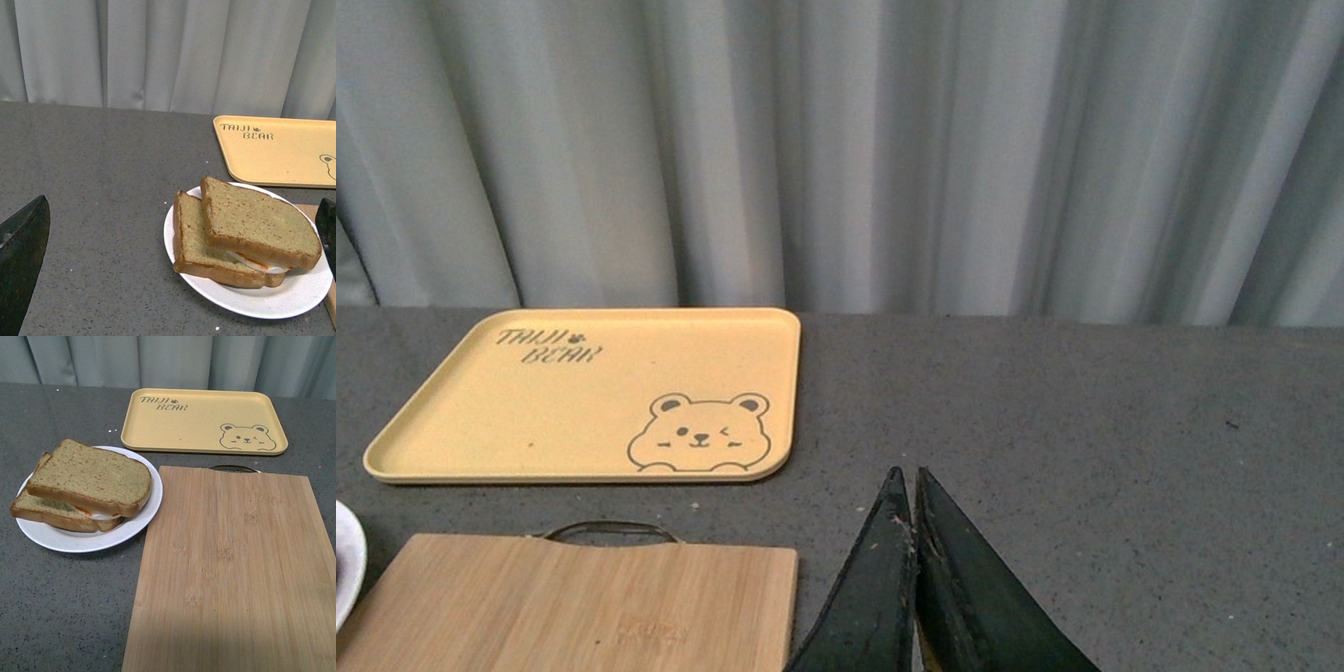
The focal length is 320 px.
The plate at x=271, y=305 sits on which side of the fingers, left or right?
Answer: right
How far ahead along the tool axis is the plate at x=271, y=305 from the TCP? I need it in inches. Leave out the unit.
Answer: 4.9
